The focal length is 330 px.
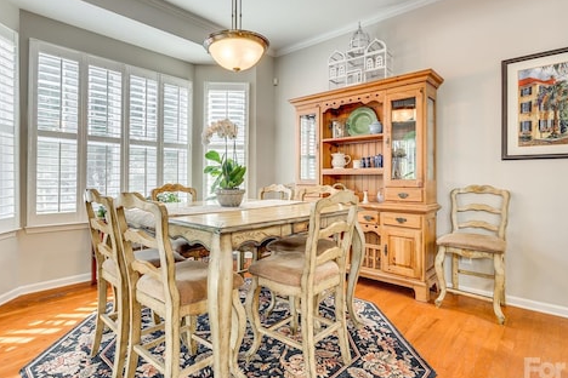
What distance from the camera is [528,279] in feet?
9.90

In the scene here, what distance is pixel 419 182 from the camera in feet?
10.4

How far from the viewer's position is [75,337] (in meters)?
2.28

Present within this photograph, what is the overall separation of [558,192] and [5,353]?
4234 mm

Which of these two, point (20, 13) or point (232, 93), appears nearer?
point (20, 13)

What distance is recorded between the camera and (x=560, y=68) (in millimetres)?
2767

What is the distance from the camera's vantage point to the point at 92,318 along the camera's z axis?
259cm

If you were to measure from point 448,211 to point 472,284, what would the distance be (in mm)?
702

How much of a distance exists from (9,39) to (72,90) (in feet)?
2.12

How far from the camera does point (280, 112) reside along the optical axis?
15.4 ft

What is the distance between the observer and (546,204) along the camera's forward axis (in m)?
2.91

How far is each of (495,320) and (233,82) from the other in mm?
3766

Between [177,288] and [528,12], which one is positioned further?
[528,12]

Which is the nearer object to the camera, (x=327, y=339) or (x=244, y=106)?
(x=327, y=339)

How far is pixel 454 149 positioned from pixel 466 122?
27 cm

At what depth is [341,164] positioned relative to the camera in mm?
3947

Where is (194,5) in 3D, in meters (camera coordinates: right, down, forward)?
(-0.97, -2.00, 3.39)

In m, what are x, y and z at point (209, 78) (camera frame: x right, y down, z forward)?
(-1.03, -1.53, 4.36)

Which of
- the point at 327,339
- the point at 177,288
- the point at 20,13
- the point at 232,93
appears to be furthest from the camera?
the point at 232,93

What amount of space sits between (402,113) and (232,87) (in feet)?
7.42

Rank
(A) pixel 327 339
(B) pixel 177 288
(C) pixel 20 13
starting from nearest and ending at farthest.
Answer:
(B) pixel 177 288 → (A) pixel 327 339 → (C) pixel 20 13

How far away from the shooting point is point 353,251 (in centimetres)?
253

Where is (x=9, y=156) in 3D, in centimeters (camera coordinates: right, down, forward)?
(-248, -29, 277)
